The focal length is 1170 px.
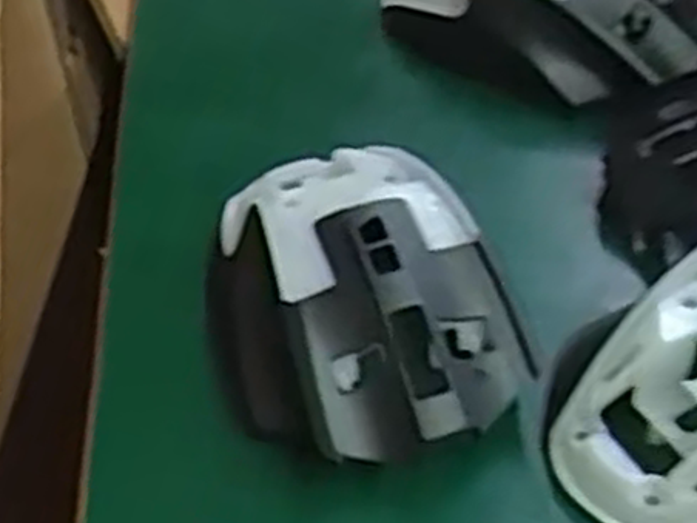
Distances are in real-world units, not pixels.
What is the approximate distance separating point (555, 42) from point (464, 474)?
156 millimetres

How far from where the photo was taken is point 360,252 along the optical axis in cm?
29.1

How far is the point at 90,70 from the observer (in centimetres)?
45.6

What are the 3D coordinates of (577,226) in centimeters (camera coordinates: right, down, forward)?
(6.7, -1.0, 34.7)

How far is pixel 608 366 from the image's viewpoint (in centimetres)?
27.9

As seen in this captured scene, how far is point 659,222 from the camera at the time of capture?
0.331 meters

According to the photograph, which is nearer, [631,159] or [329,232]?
[329,232]

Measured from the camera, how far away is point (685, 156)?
12.94 inches

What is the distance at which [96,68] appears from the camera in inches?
17.91

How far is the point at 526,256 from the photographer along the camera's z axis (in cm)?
33.8

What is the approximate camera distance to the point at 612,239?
0.343 m

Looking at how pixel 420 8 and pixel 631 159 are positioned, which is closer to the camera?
pixel 631 159

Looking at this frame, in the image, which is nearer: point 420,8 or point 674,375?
point 674,375

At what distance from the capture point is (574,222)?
0.349 m

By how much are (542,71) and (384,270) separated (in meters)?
0.127

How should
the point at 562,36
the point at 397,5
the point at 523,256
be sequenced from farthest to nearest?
1. the point at 397,5
2. the point at 562,36
3. the point at 523,256

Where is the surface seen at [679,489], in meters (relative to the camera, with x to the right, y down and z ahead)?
(0.074, 0.051, 0.263)

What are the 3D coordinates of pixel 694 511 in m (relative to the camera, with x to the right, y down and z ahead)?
(0.077, 0.056, 0.261)

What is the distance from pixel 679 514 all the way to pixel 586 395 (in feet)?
0.114

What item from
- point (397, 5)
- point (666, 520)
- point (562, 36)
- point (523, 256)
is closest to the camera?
point (666, 520)

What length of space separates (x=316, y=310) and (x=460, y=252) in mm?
40

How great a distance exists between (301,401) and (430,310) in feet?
0.126

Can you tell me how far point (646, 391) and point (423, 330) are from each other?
5.4 centimetres
